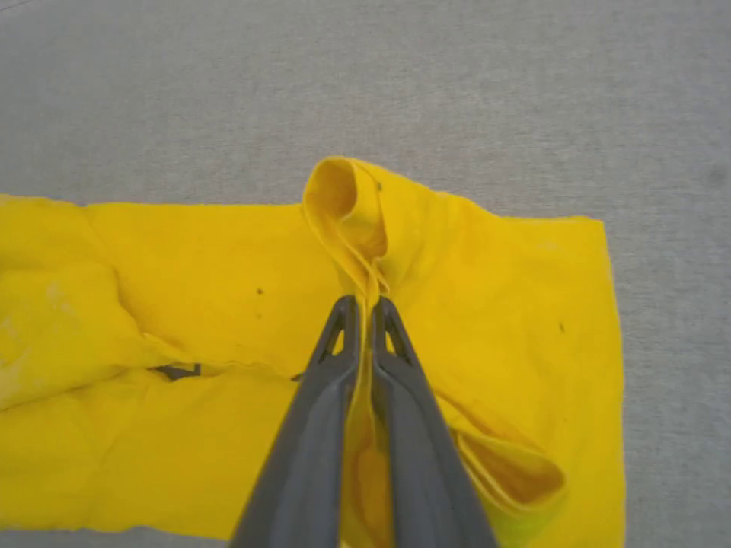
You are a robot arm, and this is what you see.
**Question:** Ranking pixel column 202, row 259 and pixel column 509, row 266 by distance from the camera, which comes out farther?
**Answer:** pixel column 202, row 259

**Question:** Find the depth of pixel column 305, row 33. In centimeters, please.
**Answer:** 25.5

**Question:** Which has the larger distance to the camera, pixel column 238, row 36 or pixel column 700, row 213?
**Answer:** pixel column 238, row 36

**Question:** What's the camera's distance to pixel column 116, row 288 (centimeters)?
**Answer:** 19.0

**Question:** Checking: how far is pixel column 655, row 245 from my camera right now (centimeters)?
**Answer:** 17.1

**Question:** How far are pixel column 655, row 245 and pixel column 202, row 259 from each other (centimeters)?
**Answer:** 21.8

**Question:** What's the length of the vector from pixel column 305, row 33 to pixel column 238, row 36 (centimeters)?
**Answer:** 5.5

